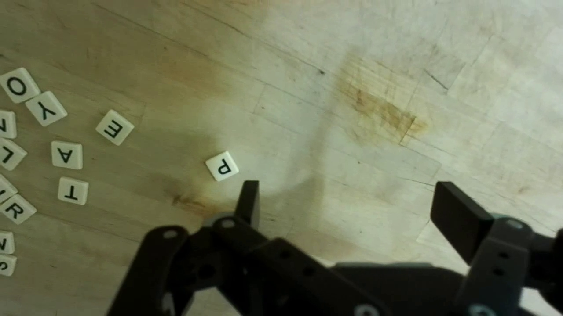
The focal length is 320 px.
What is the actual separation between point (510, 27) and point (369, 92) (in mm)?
101

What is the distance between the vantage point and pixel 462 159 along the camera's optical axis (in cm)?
25.1

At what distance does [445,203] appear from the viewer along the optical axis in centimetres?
14.7

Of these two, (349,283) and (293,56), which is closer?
(349,283)

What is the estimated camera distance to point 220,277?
0.381 feet

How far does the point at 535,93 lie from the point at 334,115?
0.15m

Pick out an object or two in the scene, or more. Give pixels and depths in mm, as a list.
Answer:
- tile [67, 154]: 228 mm

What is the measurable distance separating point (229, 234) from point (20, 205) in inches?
8.62

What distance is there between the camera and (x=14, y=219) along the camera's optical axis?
0.24 meters

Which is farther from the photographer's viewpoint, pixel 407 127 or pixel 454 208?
pixel 407 127

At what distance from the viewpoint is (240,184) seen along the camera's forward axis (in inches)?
9.76

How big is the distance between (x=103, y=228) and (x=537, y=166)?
0.35 meters

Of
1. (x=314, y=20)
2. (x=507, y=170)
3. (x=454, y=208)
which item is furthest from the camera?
(x=507, y=170)

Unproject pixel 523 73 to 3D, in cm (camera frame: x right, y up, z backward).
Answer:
(16.9, 6.1, -22.9)

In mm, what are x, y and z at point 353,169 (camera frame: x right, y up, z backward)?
(54, -8, -249)

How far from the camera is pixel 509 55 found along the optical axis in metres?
0.22

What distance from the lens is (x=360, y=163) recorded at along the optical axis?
248 mm

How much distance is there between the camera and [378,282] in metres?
0.09
